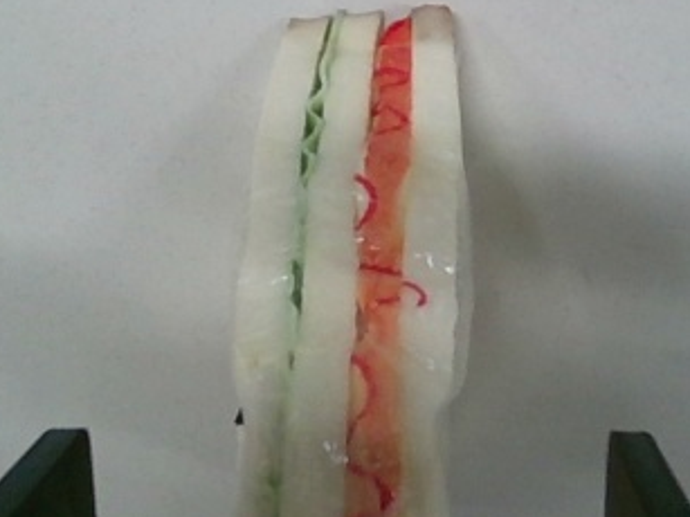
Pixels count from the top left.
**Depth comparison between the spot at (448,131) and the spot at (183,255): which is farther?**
spot at (183,255)

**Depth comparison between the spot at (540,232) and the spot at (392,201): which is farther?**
spot at (540,232)

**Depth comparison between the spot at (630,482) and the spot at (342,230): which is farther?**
spot at (342,230)

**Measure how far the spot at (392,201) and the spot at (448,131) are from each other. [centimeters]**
2.3

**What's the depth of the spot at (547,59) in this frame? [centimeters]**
23.8

